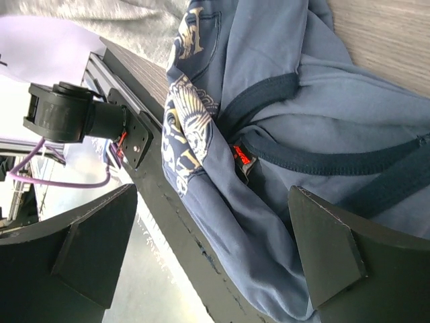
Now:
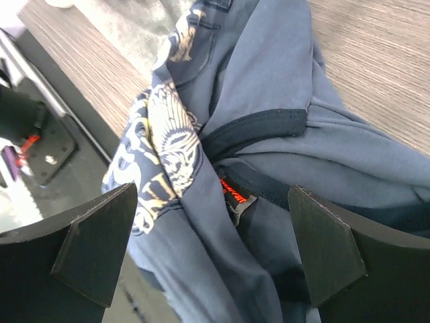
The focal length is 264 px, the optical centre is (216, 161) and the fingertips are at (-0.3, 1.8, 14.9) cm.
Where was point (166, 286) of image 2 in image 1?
[201, 229]
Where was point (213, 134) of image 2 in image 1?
[227, 110]
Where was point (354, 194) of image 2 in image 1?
[346, 142]
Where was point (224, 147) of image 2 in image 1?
[238, 118]
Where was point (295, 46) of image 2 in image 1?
[285, 10]
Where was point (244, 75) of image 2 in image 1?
[240, 53]
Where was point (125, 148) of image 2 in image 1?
[164, 134]
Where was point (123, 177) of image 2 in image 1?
[167, 156]
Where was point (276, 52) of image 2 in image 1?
[266, 23]
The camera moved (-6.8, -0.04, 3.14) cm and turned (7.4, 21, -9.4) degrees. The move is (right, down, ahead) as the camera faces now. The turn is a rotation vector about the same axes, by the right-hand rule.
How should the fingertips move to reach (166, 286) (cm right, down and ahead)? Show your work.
Same point in image 1: (201, 229)
Lens distortion: small
With the camera's turn undone = (201, 229) rotated by (-7.4, -21, 9.4) degrees = (78, 264)
Parallax in x = 78 - 166 = -88 px
Pixels from centre = 78 - 216 = -138 px
Depth = (focal length · move right - pixels from centre · move ahead) / parallax = (264 · (-6.8) - (-138) · 3.14) / (-88) = (-1795.2 - (-433.32)) / (-88) = -1361.88 / (-88) = 15.5 cm
Right of the camera = (x - centre x) · depth / focal length = (166 - 216) · 15.5 / 264 = -2.9 cm
Down from the camera = (y - centre y) · depth / focal length = (286 - 161) · 15.5 / 264 = 7.3 cm
From the fingertips = (right, down, depth) - fingertips = (-2.9, 7.3, 15.5) - (-0.3, 1.8, 14.9) = (-2.6, 5.5, 0.6) cm
Would the fingertips close on that exact spot? no
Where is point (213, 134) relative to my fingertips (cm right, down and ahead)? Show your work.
Same point in image 1: (227, 110)
Lens distortion: small
With the camera's turn undone = (227, 110) rotated by (-7.4, -21, 9.4) degrees = (134, 138)
Parallax in x = 134 - 213 = -79 px
Pixels from centre = 134 - 216 = -82 px
Depth = (focal length · move right - pixels from centre · move ahead) / parallax = (264 · (-6.8) - (-82) · 3.14) / (-79) = (-1795.2 - (-257.48)) / (-79) = -1537.72 / (-79) = 19.5 cm
Right of the camera ≈ -0.1 cm
Down from the camera ≈ -1.9 cm
From the fingertips = (right, down, depth) - fingertips = (-0.1, -1.9, 19.5) - (-0.3, 1.8, 14.9) = (0.2, -3.7, 4.6) cm
Would the fingertips close on that exact spot? no
